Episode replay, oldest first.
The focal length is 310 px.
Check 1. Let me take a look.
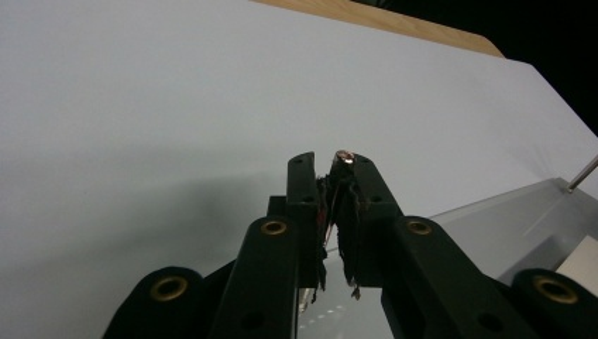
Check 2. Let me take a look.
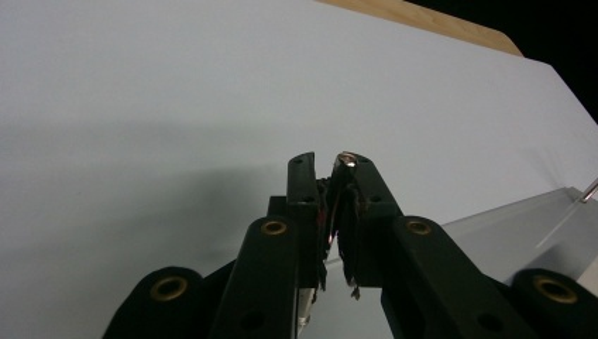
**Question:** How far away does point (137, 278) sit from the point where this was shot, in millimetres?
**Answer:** 102

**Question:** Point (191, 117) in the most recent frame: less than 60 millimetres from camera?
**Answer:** no

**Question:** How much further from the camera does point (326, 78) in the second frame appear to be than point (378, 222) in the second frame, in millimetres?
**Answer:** 124

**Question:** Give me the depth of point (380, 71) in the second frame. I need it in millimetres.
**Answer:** 239

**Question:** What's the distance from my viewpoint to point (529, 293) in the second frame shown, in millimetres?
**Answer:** 55

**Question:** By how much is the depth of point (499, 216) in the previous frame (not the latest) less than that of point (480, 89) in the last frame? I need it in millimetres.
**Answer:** 88

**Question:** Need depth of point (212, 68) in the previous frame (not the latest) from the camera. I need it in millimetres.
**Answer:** 177

